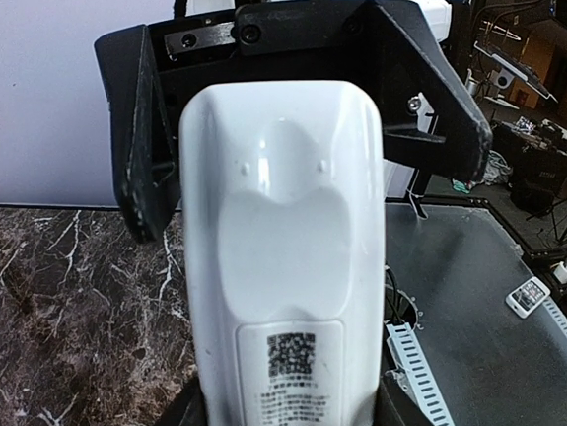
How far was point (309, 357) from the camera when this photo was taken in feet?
0.242

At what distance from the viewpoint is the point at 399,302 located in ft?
1.600

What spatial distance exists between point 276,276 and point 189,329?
1.227 ft

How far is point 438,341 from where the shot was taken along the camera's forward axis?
42.9 cm

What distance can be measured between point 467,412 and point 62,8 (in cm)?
86.5

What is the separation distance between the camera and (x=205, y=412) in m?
0.083

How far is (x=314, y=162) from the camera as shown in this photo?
2.80 inches

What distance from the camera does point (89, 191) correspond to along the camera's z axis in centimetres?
62.9

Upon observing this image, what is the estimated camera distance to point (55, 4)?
1.350 ft

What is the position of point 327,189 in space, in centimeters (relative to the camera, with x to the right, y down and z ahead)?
(0.9, -0.5, 7.1)

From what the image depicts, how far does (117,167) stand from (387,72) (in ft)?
0.326

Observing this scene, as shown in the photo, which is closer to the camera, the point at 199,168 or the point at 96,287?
the point at 199,168

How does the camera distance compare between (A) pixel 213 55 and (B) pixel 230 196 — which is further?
(A) pixel 213 55

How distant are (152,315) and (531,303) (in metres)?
0.647

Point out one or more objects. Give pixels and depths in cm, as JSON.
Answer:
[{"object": "remote", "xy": [284, 272], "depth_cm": 7.3}]

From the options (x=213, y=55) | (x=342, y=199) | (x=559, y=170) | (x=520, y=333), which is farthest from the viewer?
(x=559, y=170)

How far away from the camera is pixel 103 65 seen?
8.7cm

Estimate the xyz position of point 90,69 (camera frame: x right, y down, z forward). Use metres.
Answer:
(-0.341, -0.253, 0.494)
